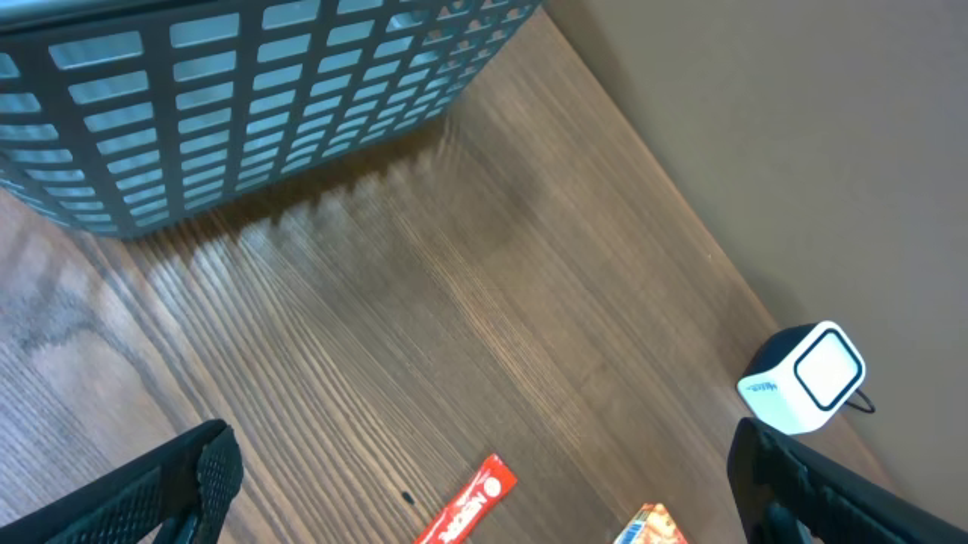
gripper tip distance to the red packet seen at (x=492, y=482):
353 millimeters
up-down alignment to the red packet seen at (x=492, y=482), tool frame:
down: 272 millimeters
